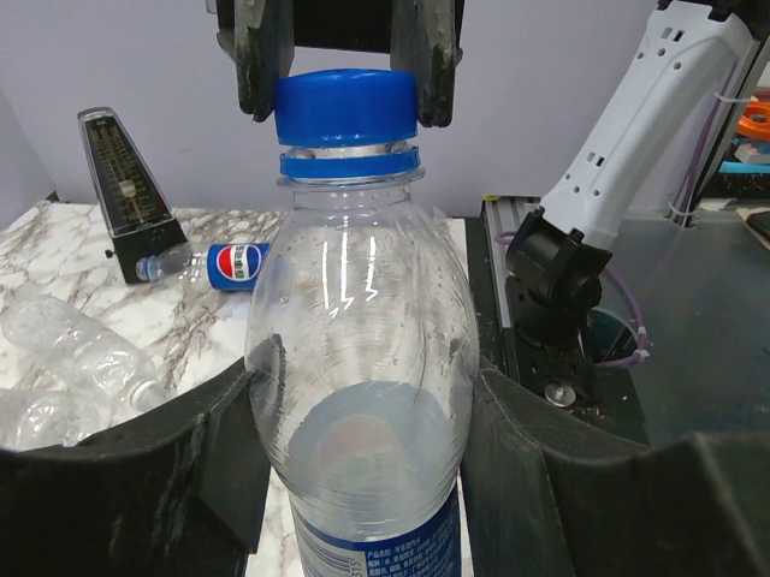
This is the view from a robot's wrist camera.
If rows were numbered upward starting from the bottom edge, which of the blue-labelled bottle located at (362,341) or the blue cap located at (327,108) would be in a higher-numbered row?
the blue cap

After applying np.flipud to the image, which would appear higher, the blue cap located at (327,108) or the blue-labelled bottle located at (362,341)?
the blue-labelled bottle

